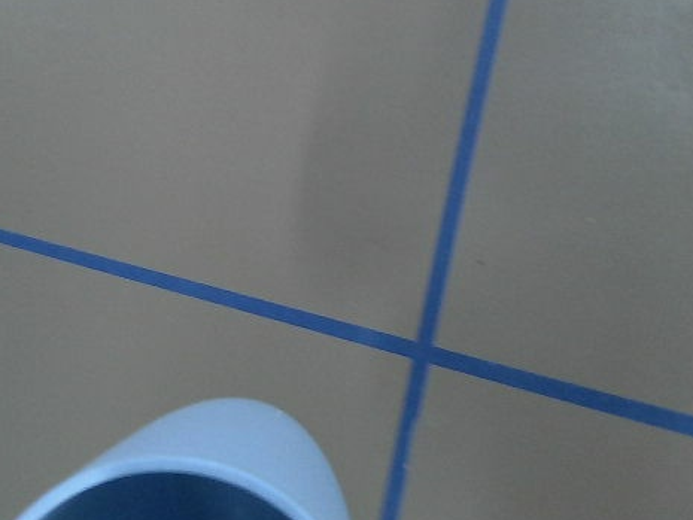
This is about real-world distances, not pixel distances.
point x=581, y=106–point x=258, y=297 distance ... 214 mm
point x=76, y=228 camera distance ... 459 mm
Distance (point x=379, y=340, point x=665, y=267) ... 154 mm
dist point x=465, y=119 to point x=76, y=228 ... 267 mm
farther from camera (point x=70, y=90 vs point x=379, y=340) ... point x=70, y=90
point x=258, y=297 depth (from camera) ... 420 mm
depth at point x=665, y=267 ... 363 mm
